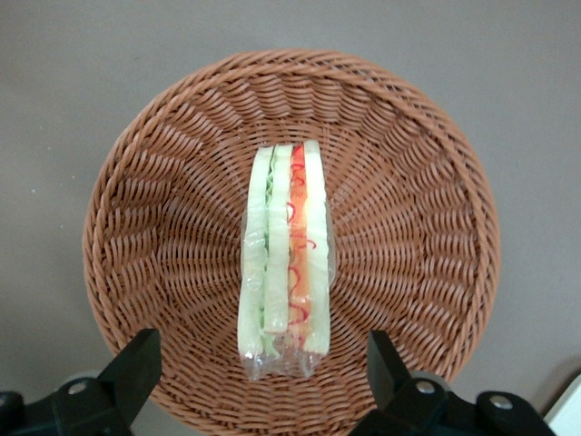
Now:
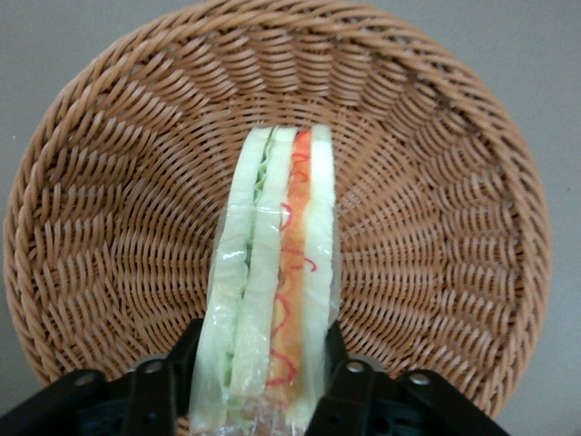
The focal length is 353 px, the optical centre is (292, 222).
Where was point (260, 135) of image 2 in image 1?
[265, 153]
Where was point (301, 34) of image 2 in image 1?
[288, 76]
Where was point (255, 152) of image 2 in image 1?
[263, 166]
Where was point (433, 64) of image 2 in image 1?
[388, 86]
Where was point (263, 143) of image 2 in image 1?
[268, 159]
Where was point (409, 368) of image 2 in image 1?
[406, 325]
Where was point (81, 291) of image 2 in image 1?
[139, 290]
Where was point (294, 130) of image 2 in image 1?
[290, 146]
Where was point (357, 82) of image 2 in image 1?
[334, 104]
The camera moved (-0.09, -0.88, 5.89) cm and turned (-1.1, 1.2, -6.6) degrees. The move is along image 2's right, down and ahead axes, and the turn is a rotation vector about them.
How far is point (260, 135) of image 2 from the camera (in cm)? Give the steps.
Match in image 1: (265, 153)
Lens distortion: small
With the camera's turn undone = (265, 153) rotated by (1.1, -1.2, 6.6) degrees = (266, 143)
Parallax in y = 143 - 135 = 8 px, too small to triangulate
Estimated depth ≈ 19.2 cm
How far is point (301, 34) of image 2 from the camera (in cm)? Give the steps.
Match in image 1: (288, 76)
Lens distortion: small
With the camera's turn undone = (288, 76) rotated by (1.1, -1.2, 6.6) degrees = (298, 68)
Parallax in y = 68 - 34 = 34 px
Pixels from centre = 68 - 222 = -154 px
Depth = (focal length · move down - pixels from centre · move ahead) / parallax = (353 · (-0.88) - (-154) · 5.89) / 34 = (-310.64 - (-907.06)) / 34 = 596.42 / 34 = 17.5 cm
